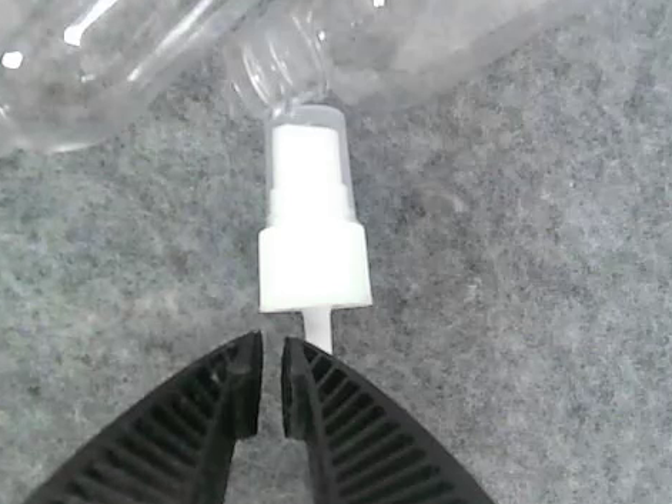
The real-world distance between the surface at 608,120 and the surface at 121,313 is approximately 138 mm.
The segment joining the surface at 278,20 and the surface at 373,130 has a length of 35 mm.
Measured from the camera, the surface at 210,69 is 150 mm away.
